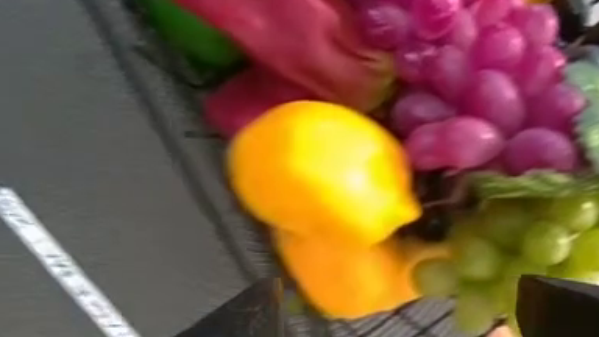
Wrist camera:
1. Find which of the spot at (253, 103) and the spot at (166, 74) lies farther from the camera.
Looks like the spot at (166, 74).
2. how about the spot at (2, 19), is it farther than 20 inches from the camera
Yes or no?
No.
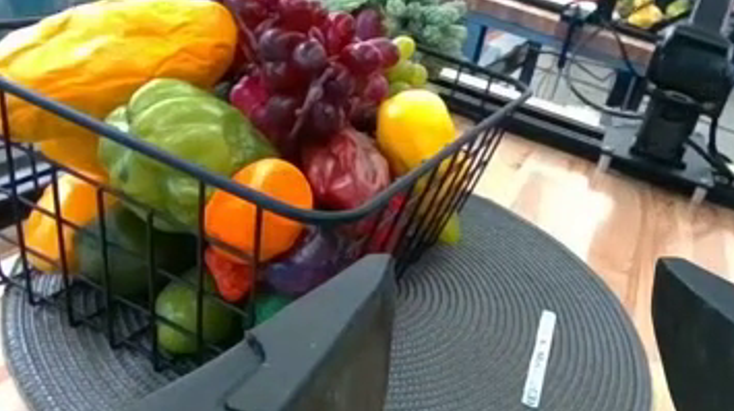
3. Find which of the spot at (670, 335) and the spot at (278, 118) lies farther from the camera.
Looks like the spot at (278, 118).
4. how about the spot at (565, 337), is it farther than 30 inches from the camera
Yes or no?
No.
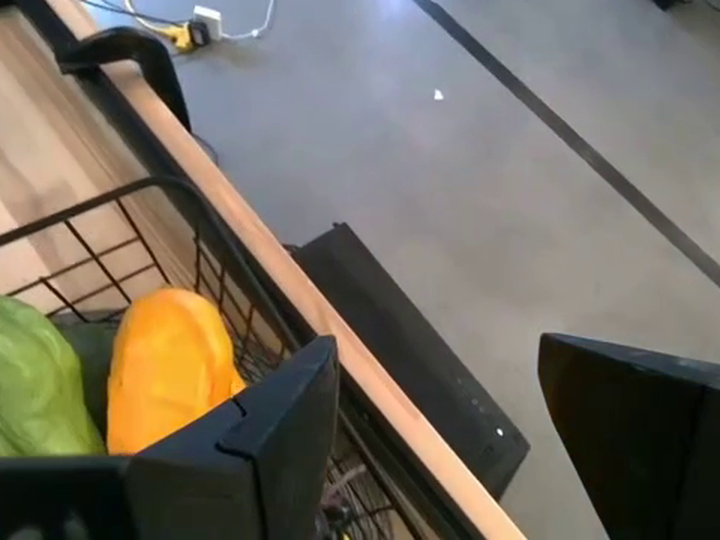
5. Find which of the spot at (248, 260) and the spot at (198, 30) lies farther from the camera.
Looks like the spot at (198, 30).
6. how about the spot at (674, 119), is it farther than 30 inches from the camera
Yes or no?
Yes.
